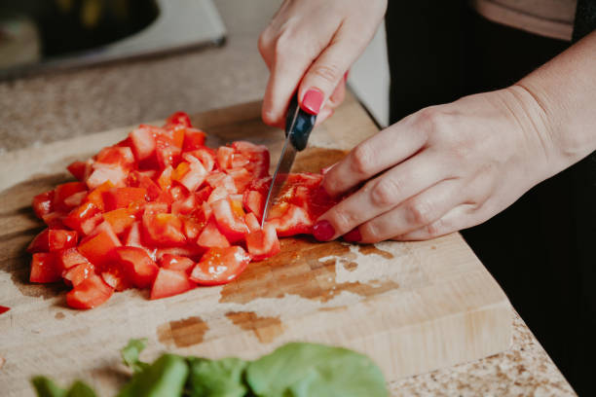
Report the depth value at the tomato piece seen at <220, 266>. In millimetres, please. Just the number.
526
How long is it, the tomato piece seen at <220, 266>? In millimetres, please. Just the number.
40
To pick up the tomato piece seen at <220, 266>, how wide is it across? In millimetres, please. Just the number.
23
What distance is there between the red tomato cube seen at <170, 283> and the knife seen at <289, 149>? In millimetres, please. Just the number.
127
